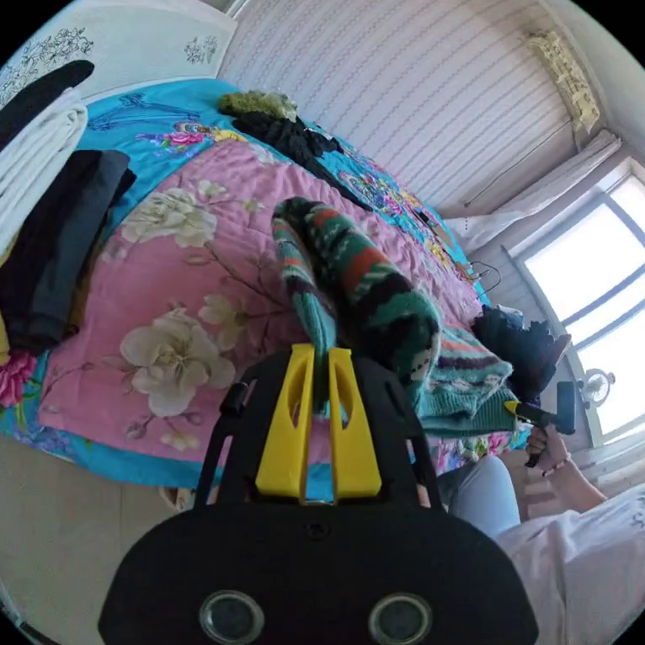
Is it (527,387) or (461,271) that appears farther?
(461,271)

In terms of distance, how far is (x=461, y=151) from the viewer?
5.244 ft

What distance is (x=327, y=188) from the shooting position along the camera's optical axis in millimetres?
789

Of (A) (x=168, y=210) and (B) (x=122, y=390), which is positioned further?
(A) (x=168, y=210)

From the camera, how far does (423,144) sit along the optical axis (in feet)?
5.259

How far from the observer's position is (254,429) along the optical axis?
72 mm

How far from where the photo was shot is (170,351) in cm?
25.0

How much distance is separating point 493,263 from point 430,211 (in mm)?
900

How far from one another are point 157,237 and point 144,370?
21.2cm

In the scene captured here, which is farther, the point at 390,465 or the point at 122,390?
the point at 122,390

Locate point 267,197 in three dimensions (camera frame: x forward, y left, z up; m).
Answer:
(0.524, 0.132, 0.302)

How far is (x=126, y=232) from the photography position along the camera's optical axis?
0.283 m

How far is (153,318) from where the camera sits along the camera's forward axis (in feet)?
0.826

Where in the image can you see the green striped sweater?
[374, 285]

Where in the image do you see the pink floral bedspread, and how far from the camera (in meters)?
[172, 268], 0.295 meters

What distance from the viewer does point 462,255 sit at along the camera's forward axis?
1704 mm

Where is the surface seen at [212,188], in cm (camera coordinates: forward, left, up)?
(45.4, 24.4, 30.3)

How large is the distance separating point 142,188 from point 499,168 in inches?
106.89

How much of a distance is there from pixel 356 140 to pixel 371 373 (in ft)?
7.124
